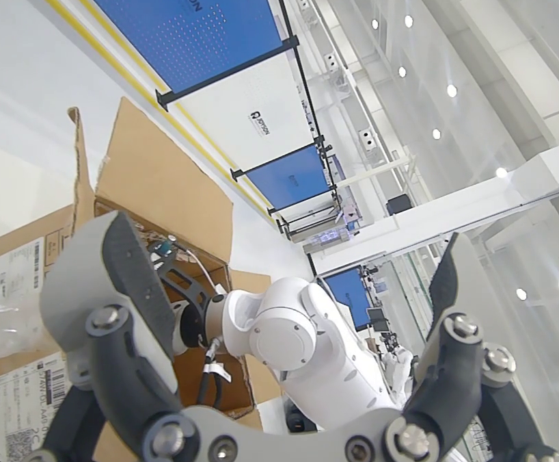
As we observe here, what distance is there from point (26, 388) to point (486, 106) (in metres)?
6.812

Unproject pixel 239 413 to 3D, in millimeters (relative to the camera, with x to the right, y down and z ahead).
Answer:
(-56, 255, 460)

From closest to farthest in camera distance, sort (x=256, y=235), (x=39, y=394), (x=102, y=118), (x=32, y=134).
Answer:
1. (x=39, y=394)
2. (x=32, y=134)
3. (x=102, y=118)
4. (x=256, y=235)

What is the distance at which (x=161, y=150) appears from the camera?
417mm

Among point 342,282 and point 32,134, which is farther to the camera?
point 342,282

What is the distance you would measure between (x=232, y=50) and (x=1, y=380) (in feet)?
8.101

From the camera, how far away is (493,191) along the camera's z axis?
5105 millimetres

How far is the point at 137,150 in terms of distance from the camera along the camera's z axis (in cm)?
37.4

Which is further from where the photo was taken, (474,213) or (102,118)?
(474,213)

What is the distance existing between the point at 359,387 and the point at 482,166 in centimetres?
659.2

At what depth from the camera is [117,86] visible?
2005mm

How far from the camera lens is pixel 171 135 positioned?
267.7cm

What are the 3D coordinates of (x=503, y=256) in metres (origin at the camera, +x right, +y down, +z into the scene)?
(4.320, 0.491, 6.057)

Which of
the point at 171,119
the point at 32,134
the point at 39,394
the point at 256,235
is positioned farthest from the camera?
the point at 256,235

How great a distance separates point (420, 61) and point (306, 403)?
24.489ft

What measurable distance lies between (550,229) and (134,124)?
6598 millimetres

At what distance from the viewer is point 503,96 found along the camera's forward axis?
506.8 cm

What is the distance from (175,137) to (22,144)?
159.3 centimetres

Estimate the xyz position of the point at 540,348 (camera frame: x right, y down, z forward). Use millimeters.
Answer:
(4666, 2122, 5542)

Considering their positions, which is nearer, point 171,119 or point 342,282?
point 171,119

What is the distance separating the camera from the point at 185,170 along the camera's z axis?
46.7 cm

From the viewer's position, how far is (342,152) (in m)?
6.869

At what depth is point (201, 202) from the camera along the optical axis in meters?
0.514
